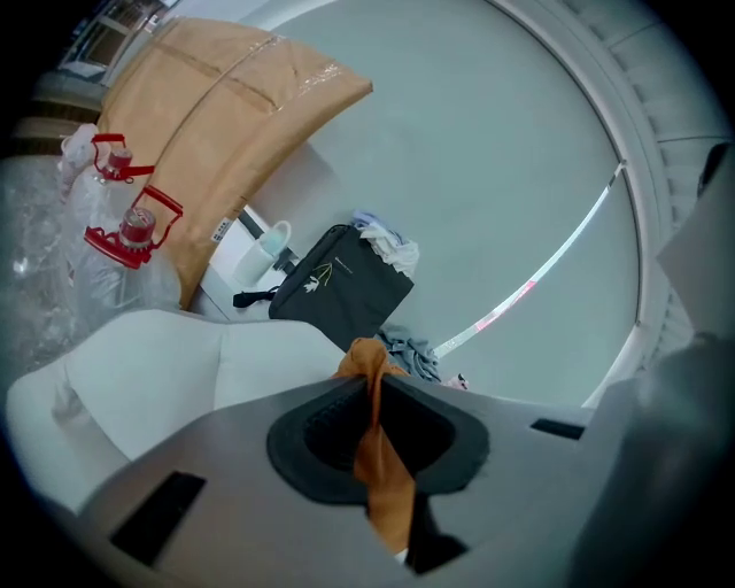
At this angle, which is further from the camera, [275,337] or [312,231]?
[312,231]

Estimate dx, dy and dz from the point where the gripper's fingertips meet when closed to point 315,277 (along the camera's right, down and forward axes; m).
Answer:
(-0.156, -0.093, 0.355)

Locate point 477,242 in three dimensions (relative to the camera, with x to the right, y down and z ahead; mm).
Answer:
(422, -191, 604)

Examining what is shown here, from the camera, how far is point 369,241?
1.641 ft

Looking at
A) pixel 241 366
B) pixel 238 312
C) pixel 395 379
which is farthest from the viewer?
pixel 238 312

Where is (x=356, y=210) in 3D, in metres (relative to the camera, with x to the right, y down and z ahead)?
(-0.043, -0.277, 0.561)

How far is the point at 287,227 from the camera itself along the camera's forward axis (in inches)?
16.41

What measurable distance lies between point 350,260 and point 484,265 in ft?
1.78

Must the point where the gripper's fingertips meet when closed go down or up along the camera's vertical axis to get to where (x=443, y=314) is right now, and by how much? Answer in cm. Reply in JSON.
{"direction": "down", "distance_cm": 4.3}

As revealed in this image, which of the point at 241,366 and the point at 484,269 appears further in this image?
the point at 484,269

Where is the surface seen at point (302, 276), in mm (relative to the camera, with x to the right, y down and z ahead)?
(-184, -43, 461)

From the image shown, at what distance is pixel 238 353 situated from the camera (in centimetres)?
22.9

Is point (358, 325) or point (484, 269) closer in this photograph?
point (358, 325)

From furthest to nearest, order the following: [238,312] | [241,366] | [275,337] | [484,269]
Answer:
[484,269] > [238,312] > [275,337] > [241,366]

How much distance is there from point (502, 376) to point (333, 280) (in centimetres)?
105.9

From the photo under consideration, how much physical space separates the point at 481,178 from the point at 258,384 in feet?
2.89

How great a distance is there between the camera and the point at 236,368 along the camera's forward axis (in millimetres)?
221

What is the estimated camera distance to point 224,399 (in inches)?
7.84

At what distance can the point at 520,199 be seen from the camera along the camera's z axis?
1.751ft

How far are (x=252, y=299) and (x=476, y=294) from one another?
2.693 ft

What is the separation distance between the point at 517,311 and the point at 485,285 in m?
0.25

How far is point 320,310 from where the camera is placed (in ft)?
1.53

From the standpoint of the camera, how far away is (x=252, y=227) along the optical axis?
2.042 feet

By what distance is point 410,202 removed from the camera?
55.7 cm

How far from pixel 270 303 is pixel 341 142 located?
1.868 feet

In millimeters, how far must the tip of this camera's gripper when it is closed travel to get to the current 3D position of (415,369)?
583

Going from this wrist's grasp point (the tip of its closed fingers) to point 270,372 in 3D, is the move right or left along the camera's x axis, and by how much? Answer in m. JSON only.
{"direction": "left", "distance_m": 0.172}
